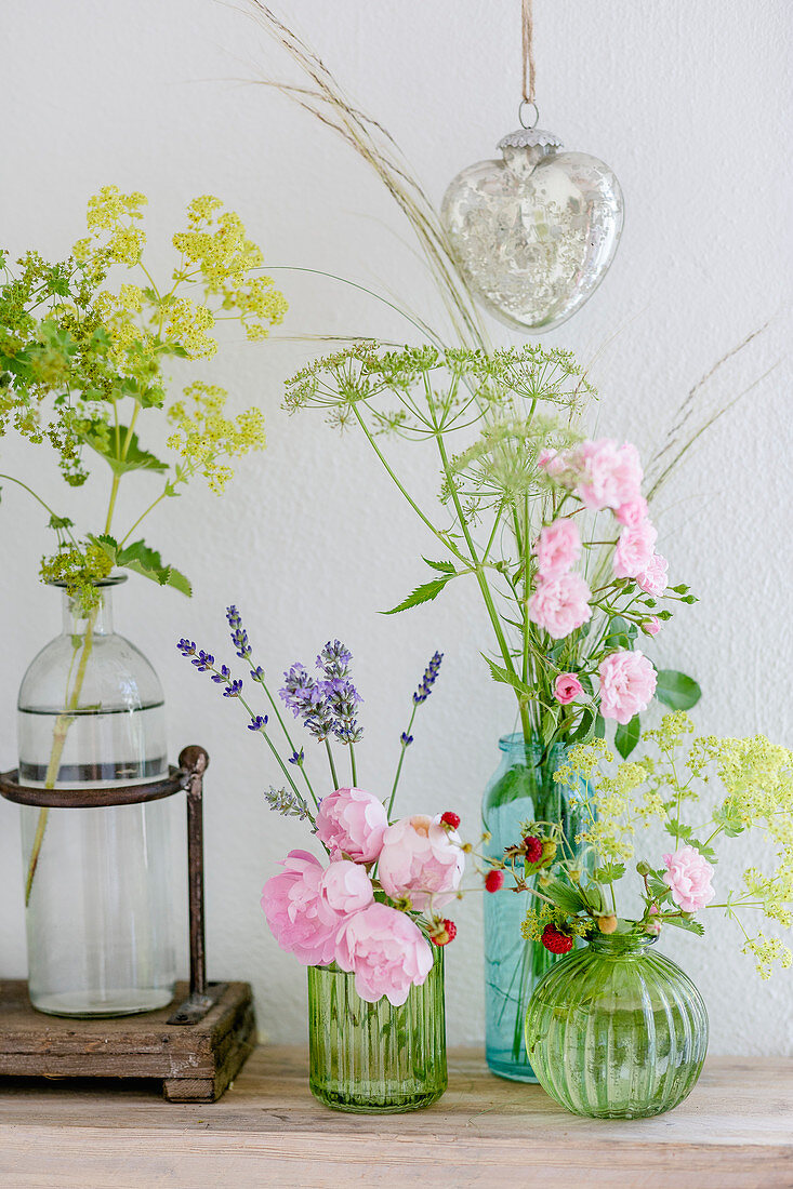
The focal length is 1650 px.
**Question:** What depth would a depth sensor at the camera report for the pink peony at x=302, y=910? A rough figure will do.
**Answer:** roughly 891 mm

**Question:** Could you check which is nearer to the camera, the green ribbed glass vase at x=617, y=1031 or point x=412, y=308?
**Answer:** the green ribbed glass vase at x=617, y=1031

**Question:** Between the silver heart ornament at x=533, y=228 and the green leaf at x=107, y=450, what's the distance? A rough figure will do.
**Answer:** roughly 272 mm

**Question:** Quick one: depth of the silver heart ornament at x=533, y=228? A rough figure will do.
**Answer:** roughly 932 mm

